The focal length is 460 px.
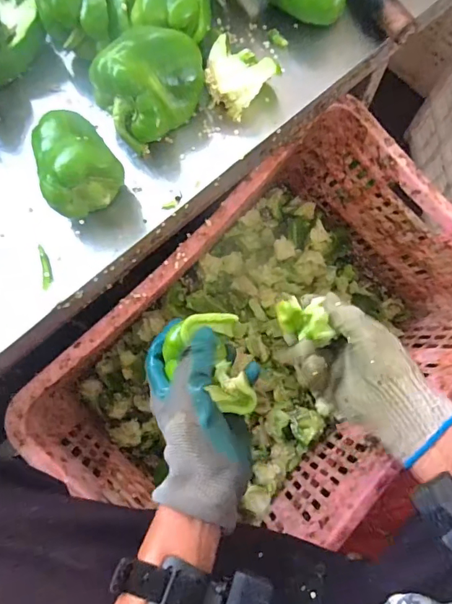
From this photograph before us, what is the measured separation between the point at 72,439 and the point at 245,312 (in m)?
0.289

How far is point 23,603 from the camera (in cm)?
30.0

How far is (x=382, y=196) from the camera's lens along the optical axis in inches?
23.08

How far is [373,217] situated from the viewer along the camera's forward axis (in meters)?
0.642

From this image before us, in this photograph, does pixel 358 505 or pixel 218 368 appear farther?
pixel 358 505

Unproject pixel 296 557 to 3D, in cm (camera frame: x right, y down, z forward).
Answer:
(6.5, 23.5, 41.9)

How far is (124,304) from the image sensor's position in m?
0.468

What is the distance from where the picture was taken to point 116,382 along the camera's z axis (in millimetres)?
670

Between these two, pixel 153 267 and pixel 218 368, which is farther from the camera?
pixel 153 267

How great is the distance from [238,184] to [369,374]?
0.795 ft

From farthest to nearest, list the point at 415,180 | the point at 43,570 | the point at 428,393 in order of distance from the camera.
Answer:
1. the point at 415,180
2. the point at 428,393
3. the point at 43,570

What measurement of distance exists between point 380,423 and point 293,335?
10.9 cm

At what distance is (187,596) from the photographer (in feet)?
1.011

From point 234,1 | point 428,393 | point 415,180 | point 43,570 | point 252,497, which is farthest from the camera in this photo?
point 252,497

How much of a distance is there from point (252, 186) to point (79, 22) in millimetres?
224

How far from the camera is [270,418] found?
25.37 inches

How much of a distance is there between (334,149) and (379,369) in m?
0.332

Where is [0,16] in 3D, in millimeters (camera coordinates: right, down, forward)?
(-214, -272, 434)

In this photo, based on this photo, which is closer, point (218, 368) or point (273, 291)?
point (218, 368)

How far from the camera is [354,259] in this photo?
0.785 metres

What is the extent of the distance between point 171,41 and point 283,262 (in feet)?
1.196

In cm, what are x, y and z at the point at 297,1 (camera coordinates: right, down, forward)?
(7.1, -29.6, 45.0)

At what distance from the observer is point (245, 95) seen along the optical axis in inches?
17.10
